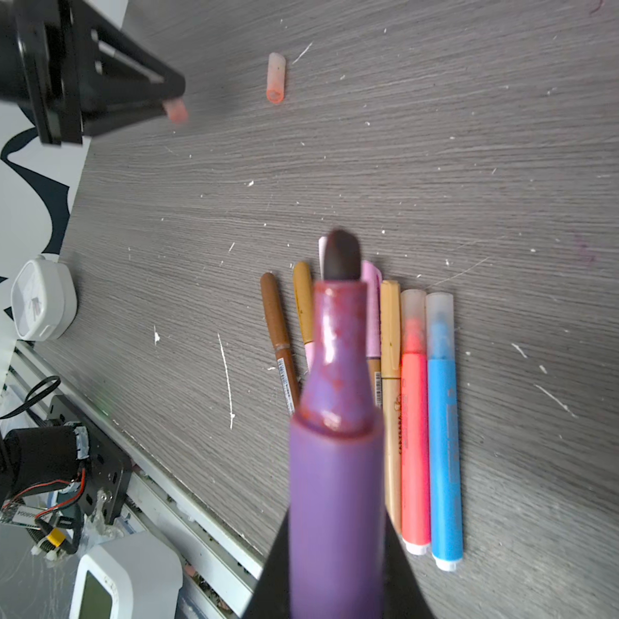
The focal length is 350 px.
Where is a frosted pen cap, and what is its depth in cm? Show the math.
Position in the image: (441, 299)
Edges: (439, 292), (441, 358)
Apparent size = √((441 − 439)² + (358 − 292)²) = 66 px
Actual size ≈ 3.5 cm
Depth = focal length × actual size / apparent size = 350 × 3.5 / 66 = 18.6 cm
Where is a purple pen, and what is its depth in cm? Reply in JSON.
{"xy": [335, 564], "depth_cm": 5.1}
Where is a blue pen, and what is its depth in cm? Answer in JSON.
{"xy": [445, 443], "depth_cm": 18.1}
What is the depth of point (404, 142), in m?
0.237
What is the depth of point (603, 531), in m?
0.151
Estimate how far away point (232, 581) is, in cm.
25.3
